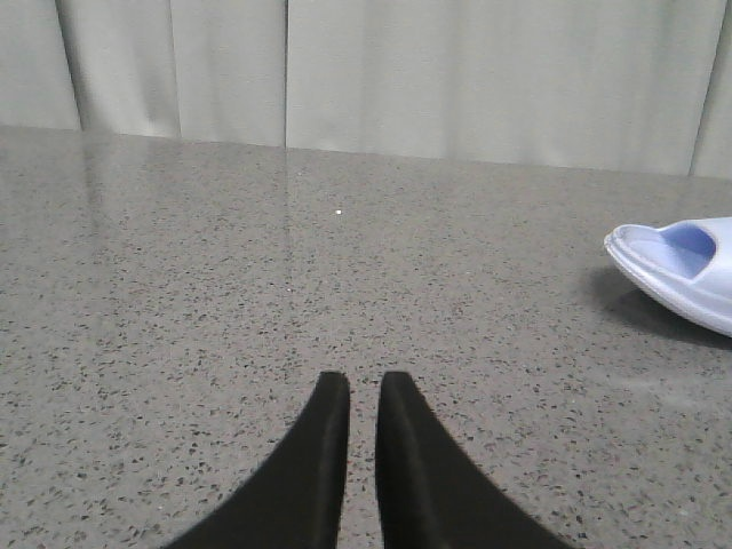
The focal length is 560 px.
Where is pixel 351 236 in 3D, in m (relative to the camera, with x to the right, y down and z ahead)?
(-0.011, -0.012, 0.411)

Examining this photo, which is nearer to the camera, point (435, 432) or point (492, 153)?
point (435, 432)

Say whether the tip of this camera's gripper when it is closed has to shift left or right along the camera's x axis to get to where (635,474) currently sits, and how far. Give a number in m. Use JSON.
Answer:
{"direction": "right", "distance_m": 0.101}

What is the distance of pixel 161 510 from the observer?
7.45 inches

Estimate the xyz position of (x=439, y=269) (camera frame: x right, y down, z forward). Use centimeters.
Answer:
(4.8, 1.1, 36.6)

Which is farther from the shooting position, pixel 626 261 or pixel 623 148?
pixel 623 148

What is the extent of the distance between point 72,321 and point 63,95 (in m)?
0.43

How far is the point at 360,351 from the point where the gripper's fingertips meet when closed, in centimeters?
16.1

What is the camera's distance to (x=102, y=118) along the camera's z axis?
0.63 metres

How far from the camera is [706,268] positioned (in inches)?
11.46

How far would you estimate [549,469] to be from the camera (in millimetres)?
214

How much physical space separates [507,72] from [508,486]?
0.47m

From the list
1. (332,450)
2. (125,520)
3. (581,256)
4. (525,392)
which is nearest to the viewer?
(332,450)

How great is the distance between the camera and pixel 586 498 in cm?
20.2

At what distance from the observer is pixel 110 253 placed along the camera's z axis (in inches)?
14.33

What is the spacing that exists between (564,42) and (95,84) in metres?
0.49

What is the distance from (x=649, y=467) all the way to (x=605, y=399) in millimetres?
39

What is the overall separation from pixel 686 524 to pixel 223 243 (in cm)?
30.0

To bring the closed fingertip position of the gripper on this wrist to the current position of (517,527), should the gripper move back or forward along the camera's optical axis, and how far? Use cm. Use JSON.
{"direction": "back", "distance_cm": 5.1}

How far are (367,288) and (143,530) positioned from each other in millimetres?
183

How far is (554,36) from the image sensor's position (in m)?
0.56

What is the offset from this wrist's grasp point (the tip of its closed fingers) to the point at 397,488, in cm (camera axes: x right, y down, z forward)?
(0.5, 0.2, -3.2)

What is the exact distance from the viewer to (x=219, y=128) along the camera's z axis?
626mm

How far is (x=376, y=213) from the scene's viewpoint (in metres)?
0.46

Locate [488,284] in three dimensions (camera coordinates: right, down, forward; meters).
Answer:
(0.076, 0.020, 0.351)

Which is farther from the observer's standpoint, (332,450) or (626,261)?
(626,261)

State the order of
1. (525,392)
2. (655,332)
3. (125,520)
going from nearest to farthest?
(125,520) < (525,392) < (655,332)
